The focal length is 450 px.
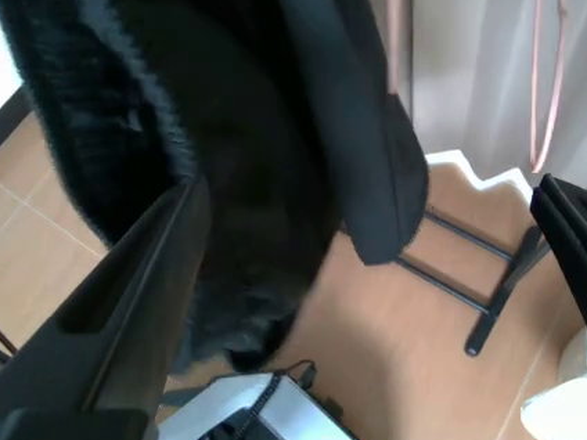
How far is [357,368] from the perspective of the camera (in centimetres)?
121.4

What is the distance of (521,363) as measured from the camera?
1.118m

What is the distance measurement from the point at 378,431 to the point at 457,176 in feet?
2.501

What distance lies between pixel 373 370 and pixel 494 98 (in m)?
0.757

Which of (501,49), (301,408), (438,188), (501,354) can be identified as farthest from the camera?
(438,188)

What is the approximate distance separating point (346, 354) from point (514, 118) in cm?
74.9

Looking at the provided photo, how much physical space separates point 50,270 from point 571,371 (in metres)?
1.521

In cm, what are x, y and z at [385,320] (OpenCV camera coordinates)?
(26.2, 28.1, 124.5)

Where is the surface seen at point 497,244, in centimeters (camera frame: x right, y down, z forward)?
(58.9, 7.0, 123.7)

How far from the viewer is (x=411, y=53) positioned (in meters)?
0.942

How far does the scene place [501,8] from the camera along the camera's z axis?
743 millimetres

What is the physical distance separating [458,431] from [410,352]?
22.4 cm

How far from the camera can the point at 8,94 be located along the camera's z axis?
1.740 meters

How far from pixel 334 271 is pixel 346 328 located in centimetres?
16.8

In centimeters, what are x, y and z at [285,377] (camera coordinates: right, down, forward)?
(-1.3, 34.5, 99.9)

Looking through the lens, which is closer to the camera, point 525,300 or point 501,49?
point 501,49

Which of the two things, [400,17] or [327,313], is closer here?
[400,17]

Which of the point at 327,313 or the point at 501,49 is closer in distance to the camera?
the point at 501,49

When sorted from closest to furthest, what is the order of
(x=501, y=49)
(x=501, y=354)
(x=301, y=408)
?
(x=501, y=49), (x=301, y=408), (x=501, y=354)

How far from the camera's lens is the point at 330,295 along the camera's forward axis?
4.282 feet

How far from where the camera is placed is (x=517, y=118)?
0.986 meters

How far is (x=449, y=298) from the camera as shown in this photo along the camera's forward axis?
1.222m

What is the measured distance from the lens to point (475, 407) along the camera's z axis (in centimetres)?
111.1
